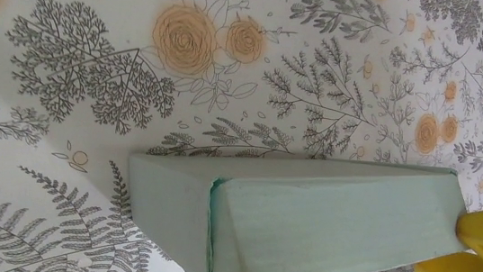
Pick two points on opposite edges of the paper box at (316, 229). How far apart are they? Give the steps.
True size ≈ 16.4 cm
Edge pixels: (137, 224), (453, 233)
Size in pixels = √((453 - 137)² + (233 - 224)²) = 316 px
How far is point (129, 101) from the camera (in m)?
0.195
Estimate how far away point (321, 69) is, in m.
0.264
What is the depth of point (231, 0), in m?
0.218
